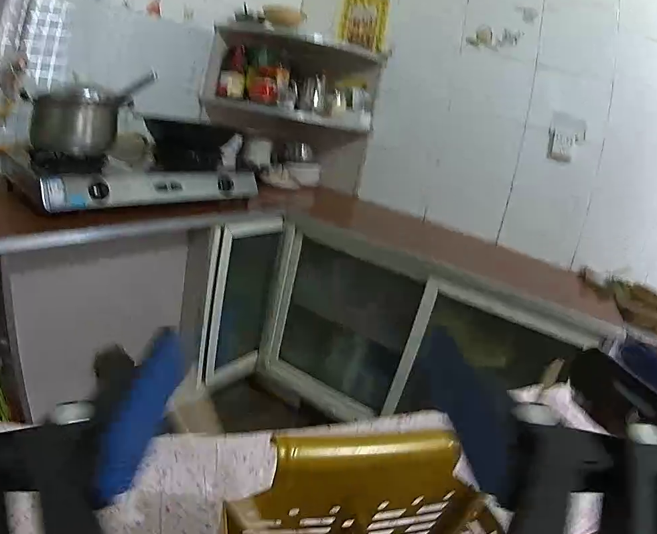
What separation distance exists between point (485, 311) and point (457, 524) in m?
0.932

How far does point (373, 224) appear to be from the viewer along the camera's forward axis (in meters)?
1.404

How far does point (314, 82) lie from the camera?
5.098 feet

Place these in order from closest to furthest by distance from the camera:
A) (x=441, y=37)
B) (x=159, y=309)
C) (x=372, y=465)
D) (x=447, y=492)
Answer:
1. (x=372, y=465)
2. (x=447, y=492)
3. (x=159, y=309)
4. (x=441, y=37)

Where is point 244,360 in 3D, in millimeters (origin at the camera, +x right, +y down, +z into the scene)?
(-302, 344, 1473)

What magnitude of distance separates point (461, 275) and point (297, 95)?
3.307ft

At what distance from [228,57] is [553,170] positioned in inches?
54.30

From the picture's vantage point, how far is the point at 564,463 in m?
0.069

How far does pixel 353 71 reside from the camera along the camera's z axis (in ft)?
5.592

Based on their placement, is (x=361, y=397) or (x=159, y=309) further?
(x=361, y=397)

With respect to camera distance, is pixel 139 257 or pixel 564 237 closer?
pixel 139 257

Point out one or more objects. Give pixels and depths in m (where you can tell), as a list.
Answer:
- gas stove (141, 185): 0.918 m
- pale wooden utensil (195, 404)
- steel pot (71, 122): 0.798 m
- corner shelf (297, 74): 1.702 m
- L-shaped brown counter (436, 242)

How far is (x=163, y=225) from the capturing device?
0.925 meters

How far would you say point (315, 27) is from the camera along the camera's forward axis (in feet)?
5.863

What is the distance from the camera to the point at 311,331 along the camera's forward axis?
144.5 centimetres

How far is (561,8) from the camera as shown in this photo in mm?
1204

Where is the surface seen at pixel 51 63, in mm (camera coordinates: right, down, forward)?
(-862, -617, 961)

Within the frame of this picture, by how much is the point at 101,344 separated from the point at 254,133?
3.740ft
